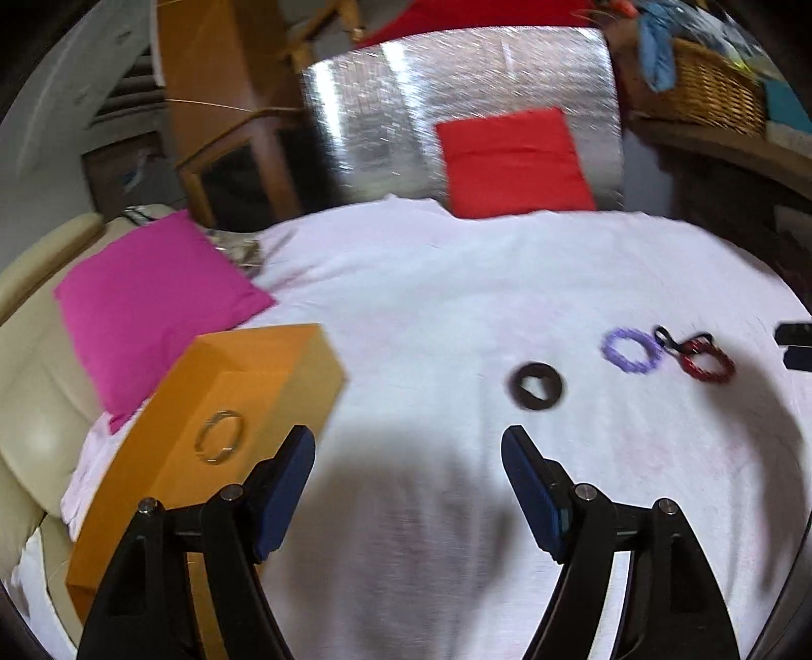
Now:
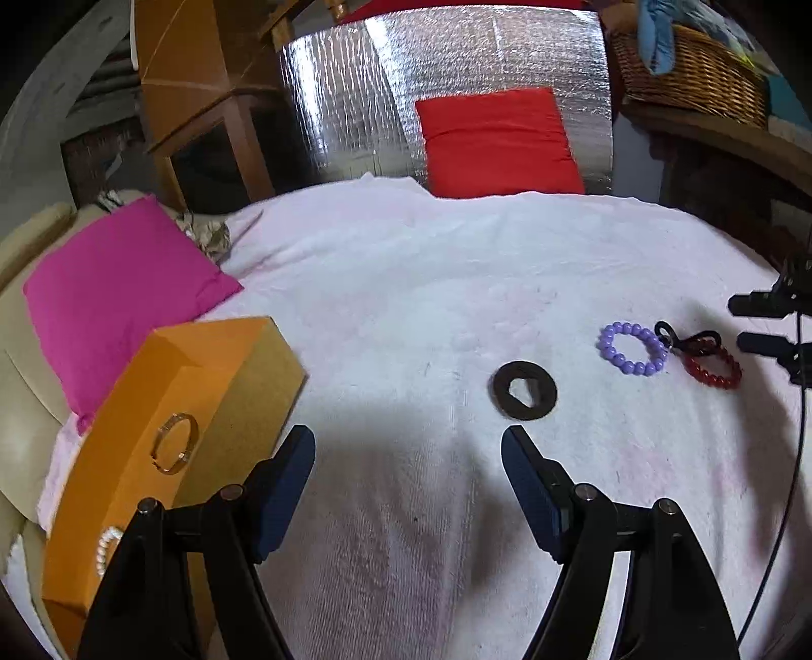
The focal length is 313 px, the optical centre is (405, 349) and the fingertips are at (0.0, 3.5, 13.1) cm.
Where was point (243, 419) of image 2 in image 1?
[296, 412]
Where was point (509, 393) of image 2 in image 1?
[525, 389]
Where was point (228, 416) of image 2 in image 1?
[285, 408]
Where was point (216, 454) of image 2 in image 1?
[268, 443]
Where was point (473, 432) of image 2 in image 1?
[493, 422]
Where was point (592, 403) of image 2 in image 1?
[598, 397]
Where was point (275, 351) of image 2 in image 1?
[324, 353]
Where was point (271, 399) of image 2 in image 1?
[319, 396]
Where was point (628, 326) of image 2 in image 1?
[629, 331]
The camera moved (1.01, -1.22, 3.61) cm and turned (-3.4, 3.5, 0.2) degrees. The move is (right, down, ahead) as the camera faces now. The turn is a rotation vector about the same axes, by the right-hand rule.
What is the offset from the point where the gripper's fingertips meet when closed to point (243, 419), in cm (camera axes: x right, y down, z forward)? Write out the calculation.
Match in image 1: (296, 412)
Lens distortion: too large to triangulate
Depth by eye ≈ 17.3 cm
Right of the camera ≈ -10.1 cm
Down from the camera ≈ 4.4 cm
Offset = (right, down, depth) - fingertips = (-10.1, 4.4, 17.3) - (0.0, 3.5, 13.1) = (-10.1, 0.9, 4.2) cm
Would closing now pinch that exact spot? no
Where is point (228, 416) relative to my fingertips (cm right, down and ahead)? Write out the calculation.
Match in image 1: (285, 408)
Lens distortion: too large to triangulate
Depth by eye ≈ 16.2 cm
Right of the camera ≈ -10.5 cm
Down from the camera ≈ 4.0 cm
Offset = (right, down, depth) - fingertips = (-10.5, 4.0, 16.2) - (0.0, 3.5, 13.1) = (-10.5, 0.5, 3.1) cm
Would closing now pinch that exact spot? no
